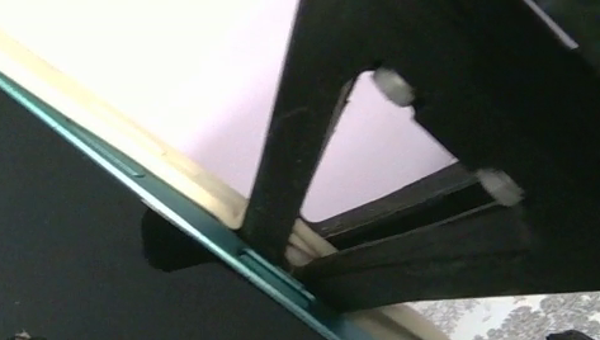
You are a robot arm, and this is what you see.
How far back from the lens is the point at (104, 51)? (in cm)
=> 39.5
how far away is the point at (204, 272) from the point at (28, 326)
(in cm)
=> 4.8
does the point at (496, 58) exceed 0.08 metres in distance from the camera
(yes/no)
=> No
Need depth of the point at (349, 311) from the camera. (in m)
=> 0.110
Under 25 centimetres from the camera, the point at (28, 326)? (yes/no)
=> Yes
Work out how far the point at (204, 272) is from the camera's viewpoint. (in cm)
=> 10.6
